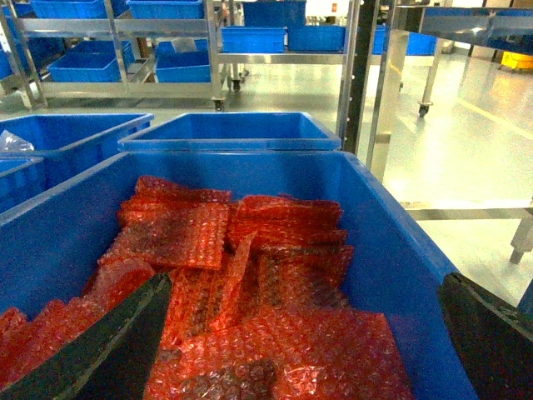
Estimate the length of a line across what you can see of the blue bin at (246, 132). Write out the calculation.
True span ≈ 35.8 cm
Endpoints: (138, 132), (331, 132)
Apparent span = 331 - 138 = 193 px
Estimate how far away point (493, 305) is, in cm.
8.4
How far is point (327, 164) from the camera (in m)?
0.512
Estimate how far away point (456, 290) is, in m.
0.093
